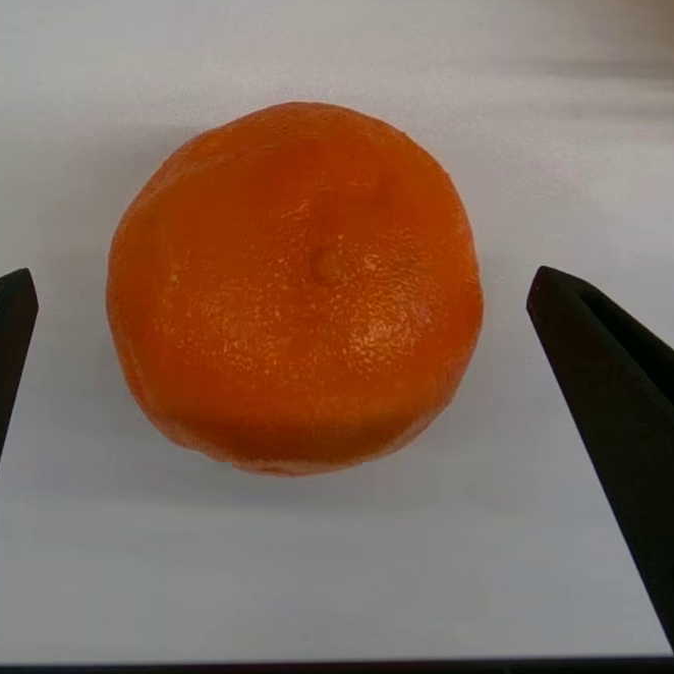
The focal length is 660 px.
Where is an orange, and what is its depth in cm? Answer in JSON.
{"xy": [293, 285], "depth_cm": 10.6}
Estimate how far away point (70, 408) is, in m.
0.192
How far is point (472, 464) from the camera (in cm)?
18.7
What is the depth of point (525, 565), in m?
0.193
